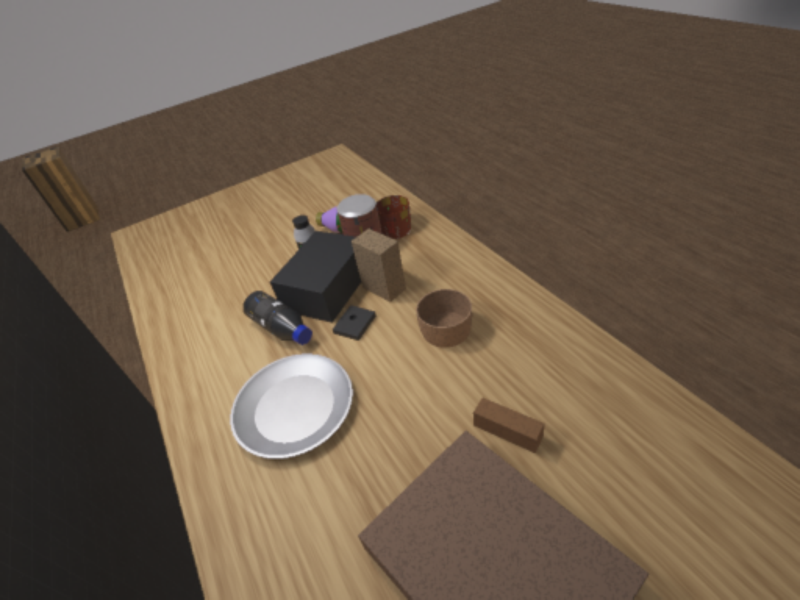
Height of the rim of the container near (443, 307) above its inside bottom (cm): 4.7
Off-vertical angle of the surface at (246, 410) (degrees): 65
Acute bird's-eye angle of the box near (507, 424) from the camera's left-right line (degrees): 33
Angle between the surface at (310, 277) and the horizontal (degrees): 0
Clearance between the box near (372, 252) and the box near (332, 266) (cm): 1.0
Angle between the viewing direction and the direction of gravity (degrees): 48
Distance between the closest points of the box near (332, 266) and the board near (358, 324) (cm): 1.5
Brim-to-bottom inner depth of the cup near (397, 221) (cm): 5.8
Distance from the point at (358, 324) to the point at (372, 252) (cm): 12.2
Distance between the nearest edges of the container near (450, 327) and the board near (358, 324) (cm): 8.4
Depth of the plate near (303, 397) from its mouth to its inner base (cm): 1.4
